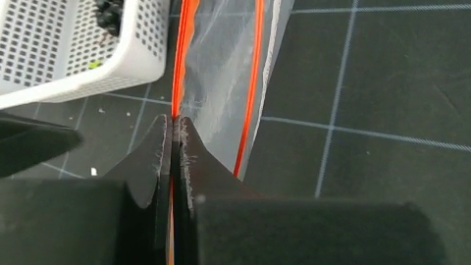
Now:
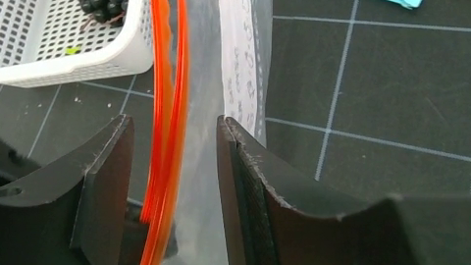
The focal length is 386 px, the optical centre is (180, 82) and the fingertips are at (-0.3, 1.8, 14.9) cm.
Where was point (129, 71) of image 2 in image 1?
[139, 80]
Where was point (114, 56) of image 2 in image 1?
[115, 68]
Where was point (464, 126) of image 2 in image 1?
out of view
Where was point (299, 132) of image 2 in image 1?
[303, 131]
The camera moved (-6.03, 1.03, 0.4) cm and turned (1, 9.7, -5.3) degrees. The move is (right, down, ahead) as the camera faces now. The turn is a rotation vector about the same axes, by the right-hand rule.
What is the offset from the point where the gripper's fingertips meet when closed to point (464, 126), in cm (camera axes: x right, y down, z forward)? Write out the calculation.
In image 1: out of view, so can't triangulate
Estimated depth ≈ 28.6 cm
Right of the camera ≈ 21.4 cm
Down from the camera ≈ 3.3 cm
Offset = (right, down, depth) - fingertips = (21.4, 3.3, 28.6) - (-0.3, 1.8, 14.9) = (21.7, 1.5, 13.7) cm
Is that point where the fingertips would close? no
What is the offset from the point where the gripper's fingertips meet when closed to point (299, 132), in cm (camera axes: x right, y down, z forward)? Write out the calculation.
In image 1: (303, 131)
Lens distortion: small
With the camera's turn undone = (303, 131) rotated by (-1, -9.7, 5.3) degrees = (229, 144)
Disparity in x = 229 - 299 = -70 px
Pixels from centre = 229 - 180 = 49 px
Depth = (focal length × move right - pixels from centre × move ahead) / disparity = (386 × (-6.03) - 49 × 0.4) / (-70) = (-2327.58 - 19.6) / (-70) = -2347.18 / (-70) = 33.5 cm
Right of the camera ≈ 10.5 cm
Down from the camera ≈ 4.5 cm
Offset = (right, down, depth) - fingertips = (10.5, 4.5, 33.5) - (-0.3, 1.8, 14.9) = (10.8, 2.7, 18.6) cm
Is that point where the fingertips would close? no
